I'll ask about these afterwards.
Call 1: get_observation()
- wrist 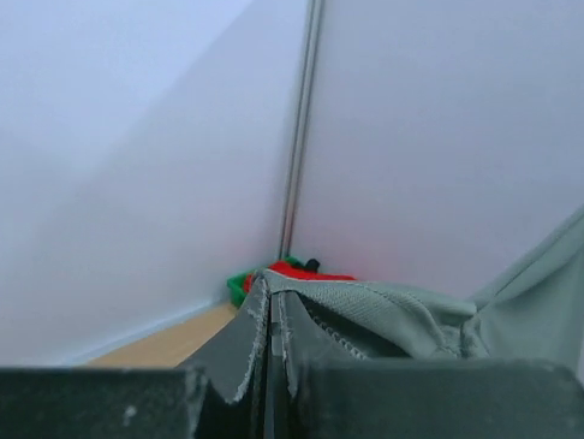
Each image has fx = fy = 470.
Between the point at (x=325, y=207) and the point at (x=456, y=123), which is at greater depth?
the point at (x=325, y=207)
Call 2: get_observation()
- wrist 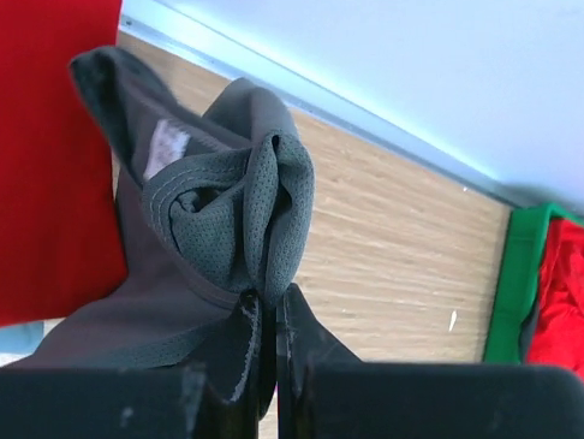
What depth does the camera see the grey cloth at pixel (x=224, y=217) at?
5.5 inches
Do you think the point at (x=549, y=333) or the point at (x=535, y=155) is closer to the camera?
the point at (x=535, y=155)
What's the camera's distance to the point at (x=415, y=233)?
23.6 inches
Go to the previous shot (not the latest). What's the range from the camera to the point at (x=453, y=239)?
39.9 inches
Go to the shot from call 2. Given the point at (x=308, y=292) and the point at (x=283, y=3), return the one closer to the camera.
the point at (x=283, y=3)
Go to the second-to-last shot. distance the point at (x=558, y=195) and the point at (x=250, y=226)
27.8 inches
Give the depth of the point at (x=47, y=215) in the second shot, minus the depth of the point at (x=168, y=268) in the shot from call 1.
-32.3 inches
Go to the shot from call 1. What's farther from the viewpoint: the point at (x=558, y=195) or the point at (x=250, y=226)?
the point at (x=250, y=226)
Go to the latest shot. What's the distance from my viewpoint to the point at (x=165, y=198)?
5.7 inches
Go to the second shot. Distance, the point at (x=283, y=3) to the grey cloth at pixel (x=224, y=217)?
9.9 inches
